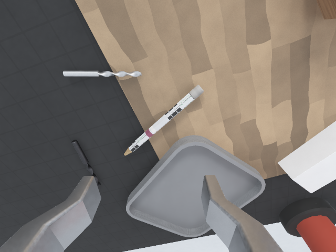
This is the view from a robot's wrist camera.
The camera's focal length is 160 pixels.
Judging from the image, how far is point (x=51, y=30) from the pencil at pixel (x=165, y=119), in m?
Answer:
0.142 m
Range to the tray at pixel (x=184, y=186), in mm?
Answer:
260 mm
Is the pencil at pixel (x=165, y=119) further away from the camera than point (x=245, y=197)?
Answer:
no
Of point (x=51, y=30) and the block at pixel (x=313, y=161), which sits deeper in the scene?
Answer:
the block at pixel (x=313, y=161)
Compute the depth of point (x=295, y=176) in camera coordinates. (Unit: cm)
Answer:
21.5 cm
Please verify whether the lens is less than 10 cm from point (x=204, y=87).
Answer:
no
